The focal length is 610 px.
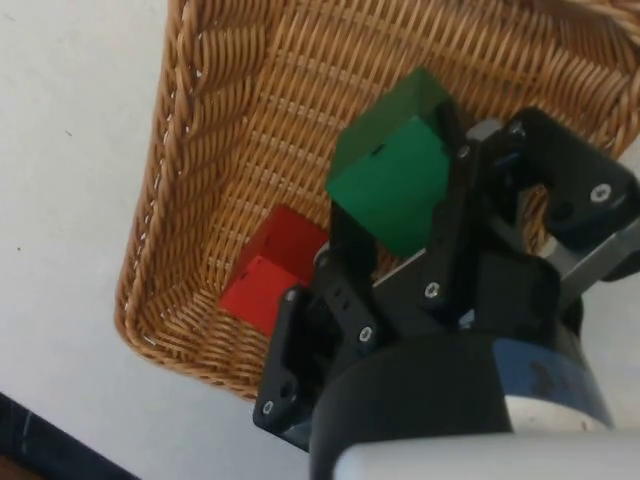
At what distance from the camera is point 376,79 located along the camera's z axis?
0.298 metres

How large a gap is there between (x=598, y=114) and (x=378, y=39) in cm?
10.3

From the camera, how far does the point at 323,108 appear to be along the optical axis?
1.023 feet

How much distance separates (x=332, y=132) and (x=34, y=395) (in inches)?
15.43

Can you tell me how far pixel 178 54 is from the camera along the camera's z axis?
10.03 inches

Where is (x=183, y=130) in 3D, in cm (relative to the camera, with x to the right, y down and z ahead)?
(-6.4, -5.6, 28.3)

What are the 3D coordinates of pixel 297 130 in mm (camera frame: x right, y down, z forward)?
(-13, -64, 321)

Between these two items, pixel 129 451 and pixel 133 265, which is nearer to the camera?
pixel 133 265

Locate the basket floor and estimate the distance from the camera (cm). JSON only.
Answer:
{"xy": [271, 130], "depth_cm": 32.3}

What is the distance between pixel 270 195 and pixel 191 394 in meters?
0.228

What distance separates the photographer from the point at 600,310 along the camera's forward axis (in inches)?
14.96

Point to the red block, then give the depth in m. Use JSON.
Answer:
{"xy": [273, 273], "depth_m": 0.313}

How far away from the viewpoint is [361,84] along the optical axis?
0.299 meters

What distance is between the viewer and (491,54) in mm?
281

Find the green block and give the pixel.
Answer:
(391, 179)

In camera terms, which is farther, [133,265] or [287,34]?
[133,265]

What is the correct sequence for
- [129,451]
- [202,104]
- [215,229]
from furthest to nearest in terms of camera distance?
1. [129,451]
2. [215,229]
3. [202,104]

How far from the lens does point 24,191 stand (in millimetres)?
397

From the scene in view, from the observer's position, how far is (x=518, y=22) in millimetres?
272

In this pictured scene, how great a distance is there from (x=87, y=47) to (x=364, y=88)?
0.151 m
